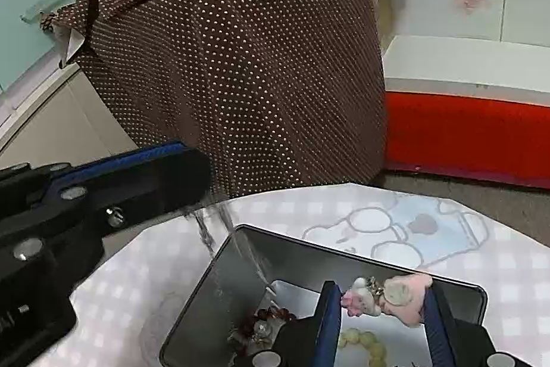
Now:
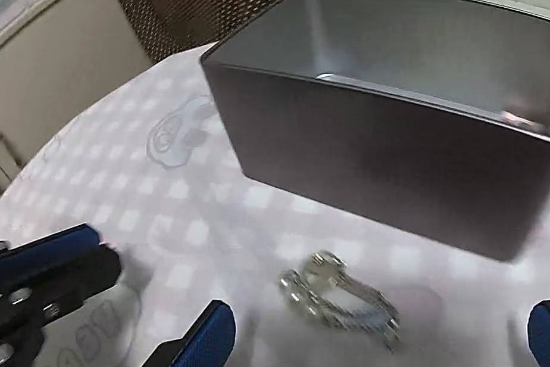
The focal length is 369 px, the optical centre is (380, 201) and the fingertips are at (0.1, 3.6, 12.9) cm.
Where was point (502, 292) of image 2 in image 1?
out of view
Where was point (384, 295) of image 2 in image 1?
out of view
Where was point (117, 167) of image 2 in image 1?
[120, 362]
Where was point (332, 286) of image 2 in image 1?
out of view
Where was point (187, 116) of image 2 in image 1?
[165, 319]
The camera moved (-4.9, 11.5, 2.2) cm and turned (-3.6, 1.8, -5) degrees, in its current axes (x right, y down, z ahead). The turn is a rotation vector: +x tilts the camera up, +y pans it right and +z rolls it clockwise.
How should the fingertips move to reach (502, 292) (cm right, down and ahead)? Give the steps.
Same point in image 1: out of view, so can't triangulate
Estimated depth ≈ 13.8 cm
Right of the camera ≈ 4.9 cm
Down from the camera ≈ 3.6 cm
Offset = (right, down, depth) − fingertips = (4.9, 3.6, 13.8) − (0.1, 3.6, 12.9) = (4.8, 0.0, 0.9) cm
Between the fingers? maybe
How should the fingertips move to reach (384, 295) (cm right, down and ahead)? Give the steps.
Same point in image 1: out of view, so can't triangulate
Estimated depth ≈ 13.9 cm
Right of the camera = (x − centre x) × depth / focal length = (384 − 380) × 13.9 / 369 = 0.2 cm
Down from the camera = (y − centre y) × depth / focal length = (295 − 201) × 13.9 / 369 = 3.5 cm
Offset = (right, down, depth) − fingertips = (0.2, 3.5, 13.9) − (0.1, 3.6, 12.9) = (0.1, -0.1, 1.0) cm
Between the fingers? maybe
